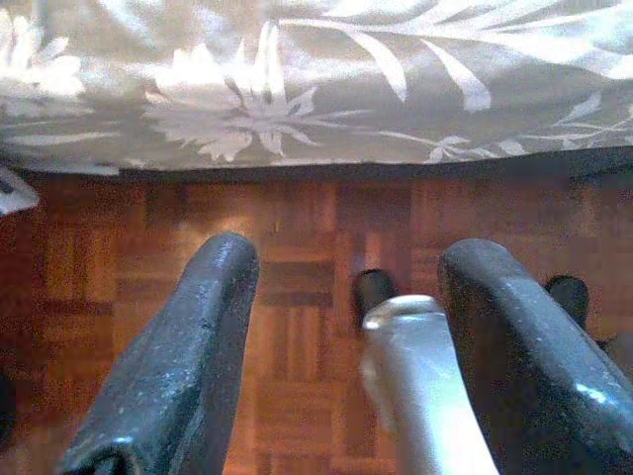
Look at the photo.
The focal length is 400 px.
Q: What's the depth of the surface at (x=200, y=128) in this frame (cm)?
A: 33.2 cm
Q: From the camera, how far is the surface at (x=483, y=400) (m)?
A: 0.080 m
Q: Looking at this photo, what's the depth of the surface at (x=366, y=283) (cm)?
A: 66.6 cm
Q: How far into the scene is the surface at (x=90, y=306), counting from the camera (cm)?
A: 72.1 cm
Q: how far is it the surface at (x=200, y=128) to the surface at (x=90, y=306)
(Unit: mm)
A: 546 mm
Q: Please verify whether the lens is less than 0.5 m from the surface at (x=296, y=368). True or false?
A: false
